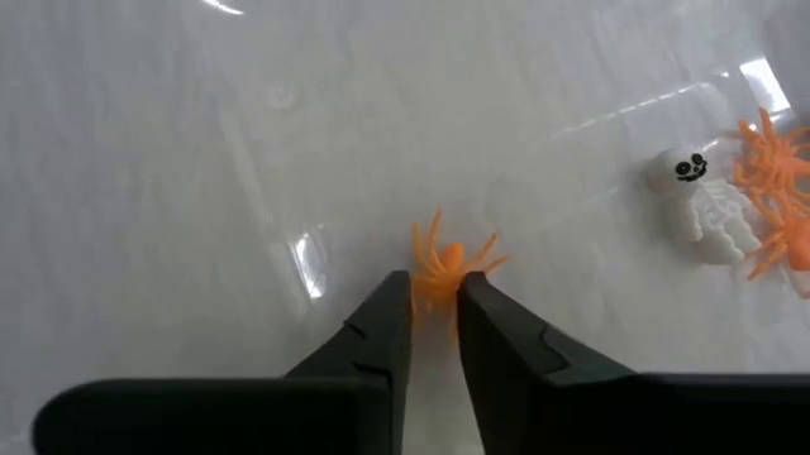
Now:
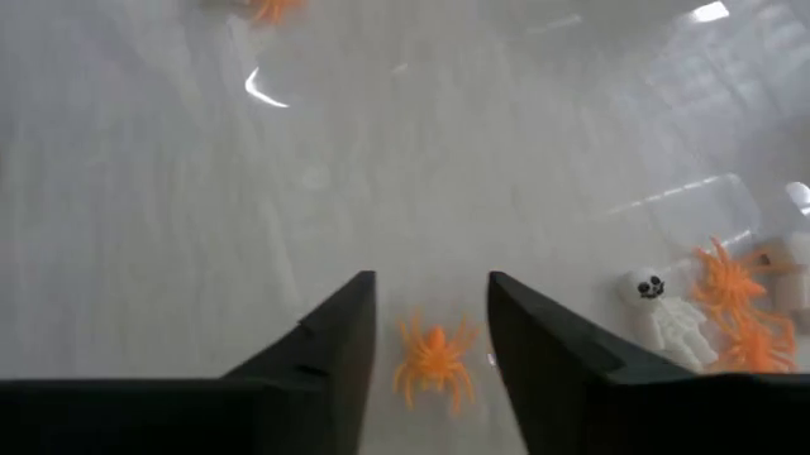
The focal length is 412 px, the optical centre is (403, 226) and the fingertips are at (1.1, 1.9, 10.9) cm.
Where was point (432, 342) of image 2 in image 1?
[449, 261]
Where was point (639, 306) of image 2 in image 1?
[673, 193]
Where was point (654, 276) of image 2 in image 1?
[696, 153]
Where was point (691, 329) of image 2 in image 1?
[734, 214]
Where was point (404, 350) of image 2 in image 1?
[415, 263]
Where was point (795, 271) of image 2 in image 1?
out of view
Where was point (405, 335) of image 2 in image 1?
[417, 246]
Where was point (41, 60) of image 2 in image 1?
out of view
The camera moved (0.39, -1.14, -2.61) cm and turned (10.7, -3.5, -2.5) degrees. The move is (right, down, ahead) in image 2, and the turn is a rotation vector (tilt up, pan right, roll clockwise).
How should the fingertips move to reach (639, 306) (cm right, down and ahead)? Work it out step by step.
In image 1: (673, 193)
Lens distortion: small
Corrected for the turn = (673, 193) rotated by (-10.7, 3.5, 2.5) degrees = (712, 283)
Parallax in x = 712 - 639 = 73 px
Pixels from centre = 712 - 403 = 309 px
Depth = (focal length * move right - pixels from centre * move ahead) / parallax = (412 * 0.39 - 309 * (-2.61)) / 73 = (160.68 - (-806.49)) / 73 = 967.17 / 73 = 13.2 cm
Right of the camera = (x - centre x) * depth / focal length = (639 - 403) * 13.2 / 412 = 7.6 cm
Down from the camera = (y - centre y) * depth / focal length = (306 - 226) * 13.2 / 412 = 2.6 cm
From the fingertips = (right, down, depth) - fingertips = (7.6, 2.6, 13.2) - (1.1, 1.9, 10.9) = (6.5, 0.7, 2.3) cm
If I closed now, would that point be between the fingertips? no
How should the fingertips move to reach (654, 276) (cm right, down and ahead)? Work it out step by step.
In image 1: (696, 153)
Lens distortion: small
Corrected for the turn = (696, 153) rotated by (-10.7, 3.5, 2.5) degrees = (733, 243)
Parallax in x = 733 - 654 = 79 px
Pixels from centre = 733 - 403 = 330 px
Depth = (focal length * move right - pixels from centre * move ahead) / parallax = (412 * 0.39 - 330 * (-2.61)) / 79 = (160.68 - (-861.3)) / 79 = 1021.98 / 79 = 12.9 cm
Right of the camera = (x - centre x) * depth / focal length = (654 - 403) * 12.9 / 412 = 7.9 cm
Down from the camera = (y - centre y) * depth / focal length = (276 - 226) * 12.9 / 412 = 1.6 cm
From the fingertips = (right, down, depth) - fingertips = (7.9, 1.6, 12.9) - (1.1, 1.9, 10.9) = (6.8, -0.3, 2.0) cm
If I closed now, would that point be between the fingertips? no
